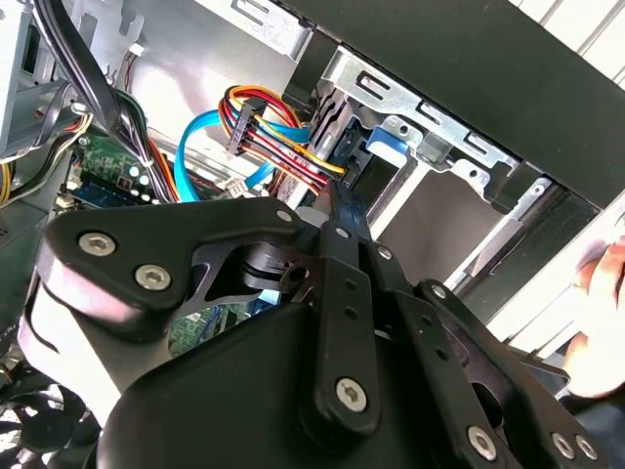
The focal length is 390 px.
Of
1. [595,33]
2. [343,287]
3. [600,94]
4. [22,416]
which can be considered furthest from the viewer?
[22,416]

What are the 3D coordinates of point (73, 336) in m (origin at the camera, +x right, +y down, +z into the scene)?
(-0.042, 0.018, 0.068)

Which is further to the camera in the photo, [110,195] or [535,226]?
[110,195]

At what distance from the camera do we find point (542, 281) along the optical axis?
386mm

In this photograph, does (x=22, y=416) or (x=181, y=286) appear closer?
(x=181, y=286)

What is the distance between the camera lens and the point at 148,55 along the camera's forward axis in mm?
286

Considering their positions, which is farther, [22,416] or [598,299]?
[598,299]

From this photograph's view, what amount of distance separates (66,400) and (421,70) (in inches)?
15.46

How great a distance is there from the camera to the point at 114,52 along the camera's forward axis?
0.228 meters

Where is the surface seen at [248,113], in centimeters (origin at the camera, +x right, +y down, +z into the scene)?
(-2.6, -4.9, 15.9)

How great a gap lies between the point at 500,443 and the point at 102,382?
71 millimetres

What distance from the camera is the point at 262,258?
11.2cm

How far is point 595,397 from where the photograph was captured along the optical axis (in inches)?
19.72

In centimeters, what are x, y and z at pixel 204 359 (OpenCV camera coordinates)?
(-1.8, 2.2, 6.6)

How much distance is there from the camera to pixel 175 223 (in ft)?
0.285

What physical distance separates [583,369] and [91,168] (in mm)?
553

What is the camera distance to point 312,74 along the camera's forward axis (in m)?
0.132

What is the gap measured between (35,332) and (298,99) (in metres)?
0.103

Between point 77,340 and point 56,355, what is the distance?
0.011 m

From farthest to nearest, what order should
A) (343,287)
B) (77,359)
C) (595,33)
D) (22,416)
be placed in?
(22,416) → (595,33) → (343,287) → (77,359)

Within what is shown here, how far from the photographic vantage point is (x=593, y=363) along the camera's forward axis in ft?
1.426

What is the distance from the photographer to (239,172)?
1.085 ft

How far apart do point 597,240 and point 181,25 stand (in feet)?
1.335
